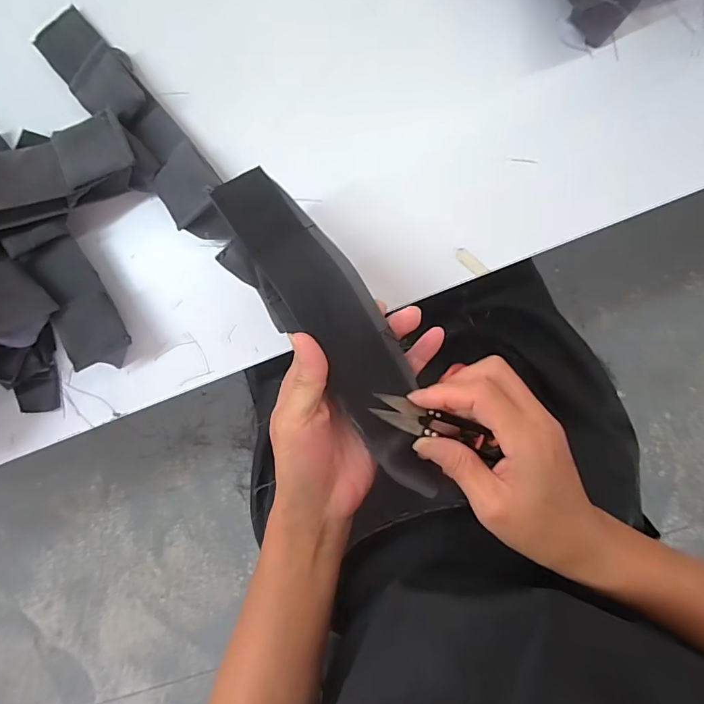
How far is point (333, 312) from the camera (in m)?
0.245
